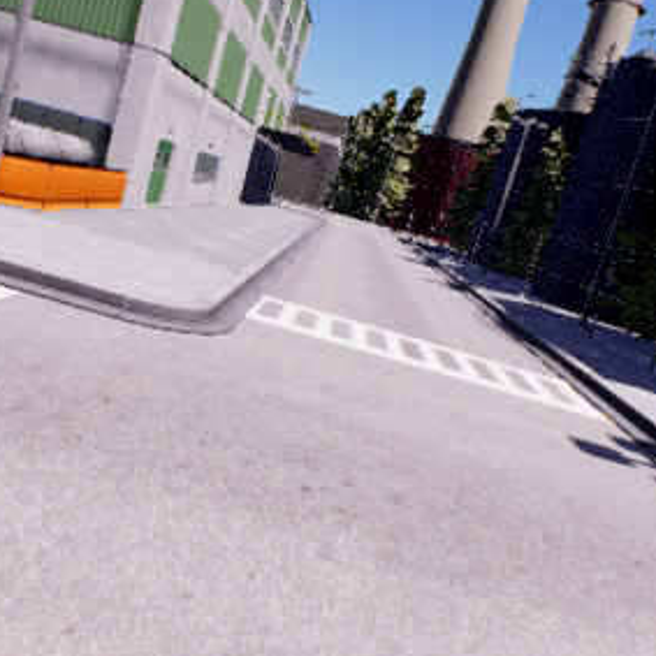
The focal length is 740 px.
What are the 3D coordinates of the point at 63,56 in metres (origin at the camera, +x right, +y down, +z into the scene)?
(-8.54, -8.72, 22.96)

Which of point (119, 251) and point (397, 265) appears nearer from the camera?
point (119, 251)

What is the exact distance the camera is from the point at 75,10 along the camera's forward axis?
74.5ft

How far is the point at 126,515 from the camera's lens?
5.01 metres

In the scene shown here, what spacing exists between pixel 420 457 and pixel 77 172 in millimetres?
14377

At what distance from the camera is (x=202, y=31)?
27646mm

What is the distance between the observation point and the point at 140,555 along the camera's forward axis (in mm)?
4599

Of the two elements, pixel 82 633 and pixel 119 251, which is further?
pixel 119 251

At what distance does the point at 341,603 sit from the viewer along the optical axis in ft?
15.7

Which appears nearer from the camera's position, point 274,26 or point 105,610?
point 105,610

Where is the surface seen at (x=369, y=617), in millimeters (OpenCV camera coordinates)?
(239, 1796, 4722)

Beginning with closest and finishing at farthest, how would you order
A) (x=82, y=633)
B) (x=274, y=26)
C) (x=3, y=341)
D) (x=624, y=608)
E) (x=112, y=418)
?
(x=82, y=633) → (x=624, y=608) → (x=112, y=418) → (x=3, y=341) → (x=274, y=26)

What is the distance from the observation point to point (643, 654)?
17.5 feet

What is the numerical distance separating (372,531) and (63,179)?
15102 millimetres

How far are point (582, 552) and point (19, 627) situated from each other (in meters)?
4.98

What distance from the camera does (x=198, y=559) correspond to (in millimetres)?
4752

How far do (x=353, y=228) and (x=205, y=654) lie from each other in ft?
201

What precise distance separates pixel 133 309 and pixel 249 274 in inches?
223

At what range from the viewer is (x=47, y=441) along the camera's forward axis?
18.8 feet

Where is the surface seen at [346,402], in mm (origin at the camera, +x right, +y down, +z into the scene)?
(194, 914, 9402)

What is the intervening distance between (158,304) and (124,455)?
4.87m

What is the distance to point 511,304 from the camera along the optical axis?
103 feet

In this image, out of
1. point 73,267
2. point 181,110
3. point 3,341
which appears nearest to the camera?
point 3,341
